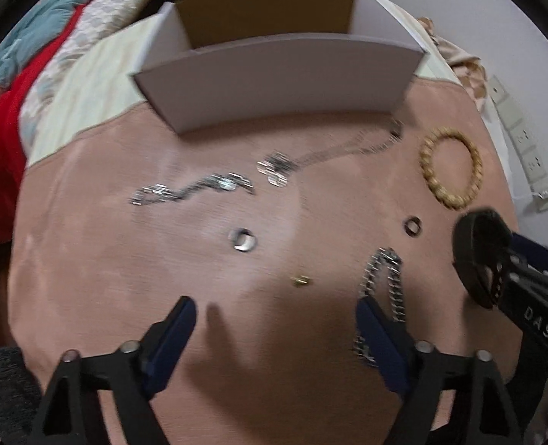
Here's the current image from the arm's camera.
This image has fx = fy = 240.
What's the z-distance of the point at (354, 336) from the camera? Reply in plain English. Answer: From the look of it, the point at (354, 336) is 12.7 cm from the camera.
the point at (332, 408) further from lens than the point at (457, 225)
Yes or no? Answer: no
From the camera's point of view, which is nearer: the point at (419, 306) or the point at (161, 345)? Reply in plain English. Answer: Of the point at (419, 306) and the point at (161, 345), nearest the camera position is the point at (161, 345).
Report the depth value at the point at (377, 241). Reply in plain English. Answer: In camera coordinates, the point at (377, 241) has a depth of 14.0 cm.
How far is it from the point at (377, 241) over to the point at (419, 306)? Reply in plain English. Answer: The distance of the point at (377, 241) from the point at (419, 306) is about 5.5 cm.
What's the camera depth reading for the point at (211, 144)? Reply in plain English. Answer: The distance between the lens and the point at (211, 144) is 16.1 cm.
